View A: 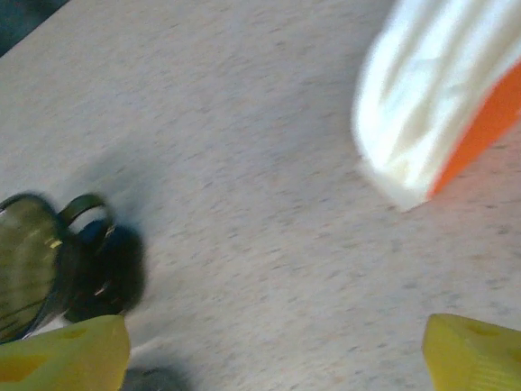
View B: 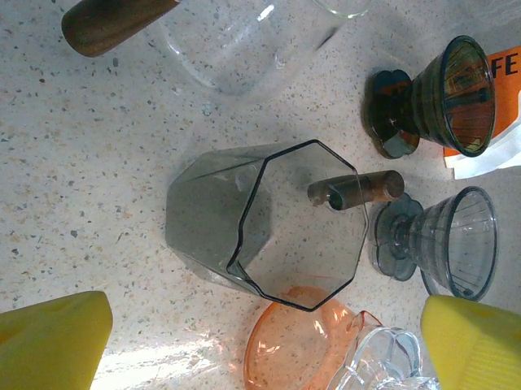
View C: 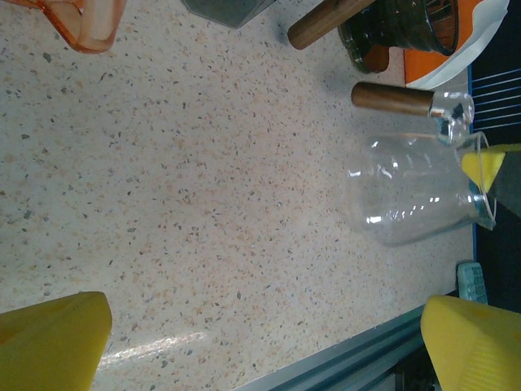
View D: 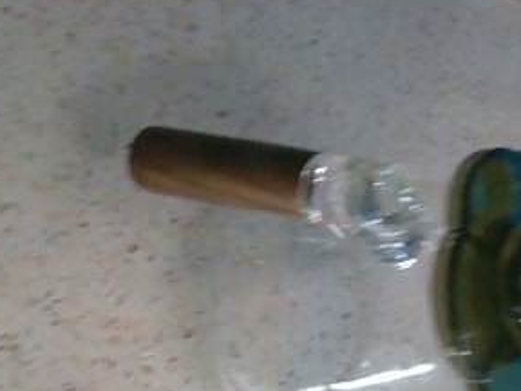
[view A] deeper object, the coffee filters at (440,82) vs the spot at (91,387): the coffee filters at (440,82)
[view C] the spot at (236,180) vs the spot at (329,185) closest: the spot at (236,180)
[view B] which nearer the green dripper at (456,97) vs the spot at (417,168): the green dripper at (456,97)
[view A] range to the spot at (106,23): 16.4 inches
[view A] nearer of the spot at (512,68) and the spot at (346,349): the spot at (512,68)
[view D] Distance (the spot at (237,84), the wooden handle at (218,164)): 3.9 inches
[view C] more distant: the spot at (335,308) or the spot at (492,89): the spot at (492,89)
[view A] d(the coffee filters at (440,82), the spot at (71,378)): 6.8 inches
